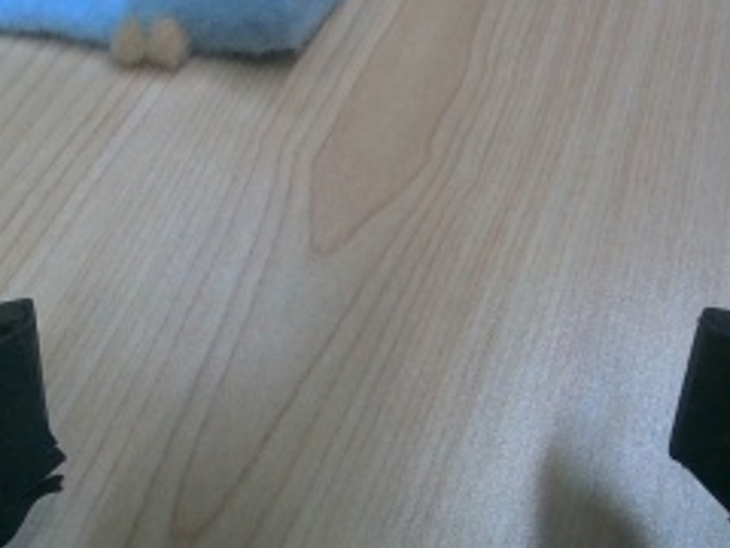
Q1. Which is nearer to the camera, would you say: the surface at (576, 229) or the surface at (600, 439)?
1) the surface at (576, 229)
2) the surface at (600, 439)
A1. 2) the surface at (600, 439)

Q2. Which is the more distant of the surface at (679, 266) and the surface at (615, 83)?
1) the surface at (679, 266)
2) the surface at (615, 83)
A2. 2) the surface at (615, 83)

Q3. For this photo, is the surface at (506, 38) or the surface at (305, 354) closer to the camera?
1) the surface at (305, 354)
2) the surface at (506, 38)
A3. 1) the surface at (305, 354)

